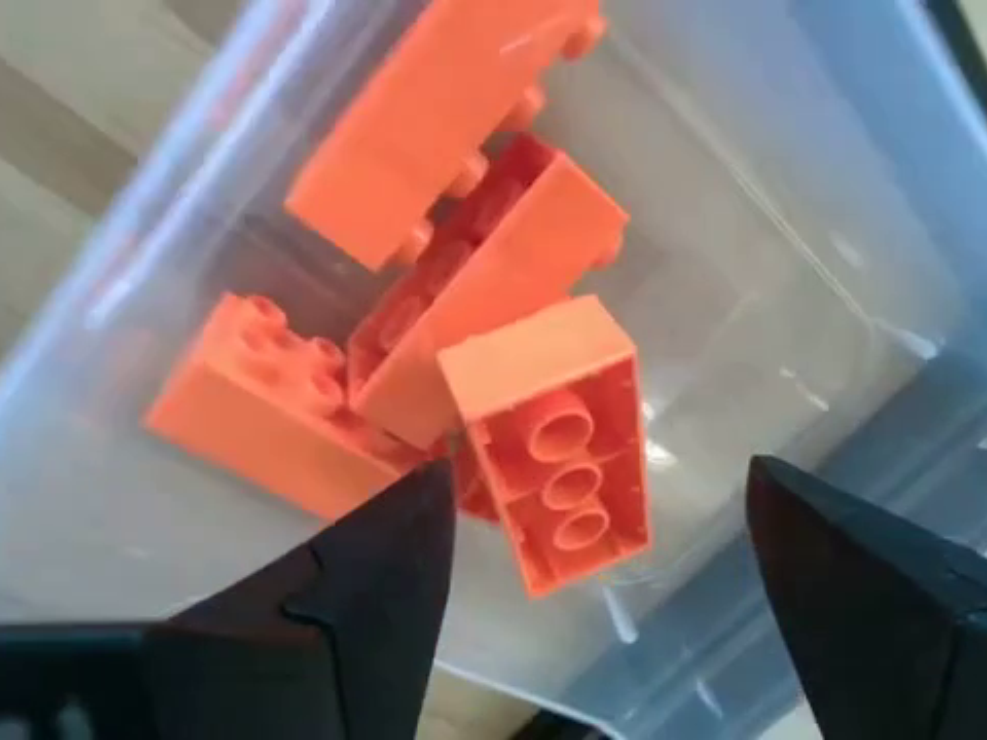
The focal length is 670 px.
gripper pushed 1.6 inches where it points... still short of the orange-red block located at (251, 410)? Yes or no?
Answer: no
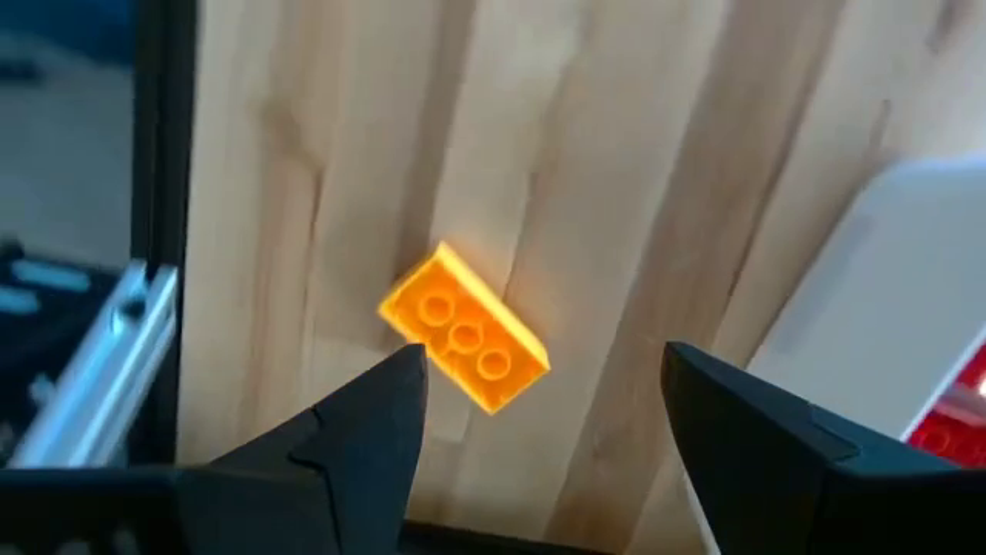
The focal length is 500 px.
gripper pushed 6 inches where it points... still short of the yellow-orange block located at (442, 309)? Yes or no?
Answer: no
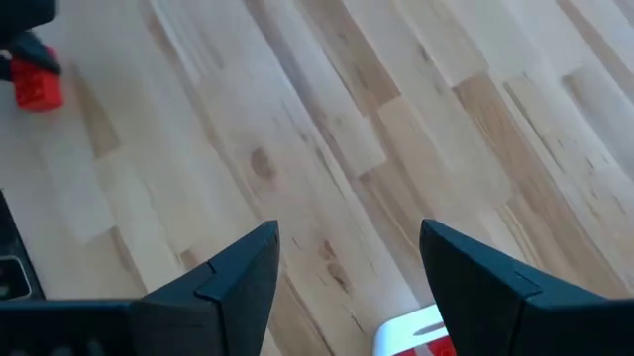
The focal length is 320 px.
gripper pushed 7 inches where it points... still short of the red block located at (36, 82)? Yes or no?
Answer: yes
